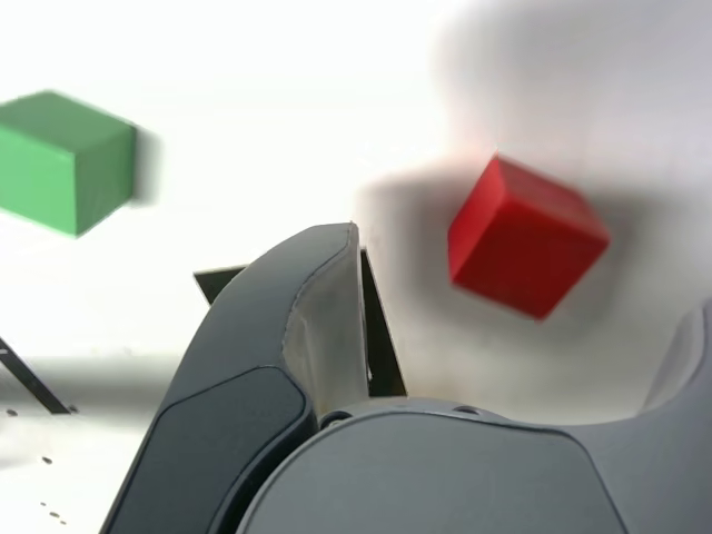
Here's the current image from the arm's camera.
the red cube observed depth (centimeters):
14.7
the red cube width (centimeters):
5.3
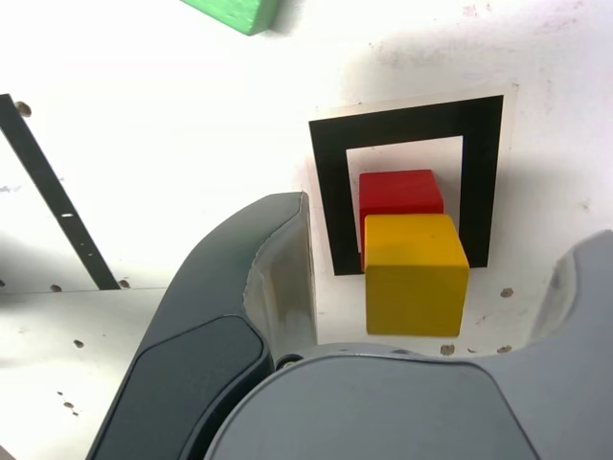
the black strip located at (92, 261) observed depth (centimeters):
28.0
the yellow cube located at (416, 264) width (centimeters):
3.9
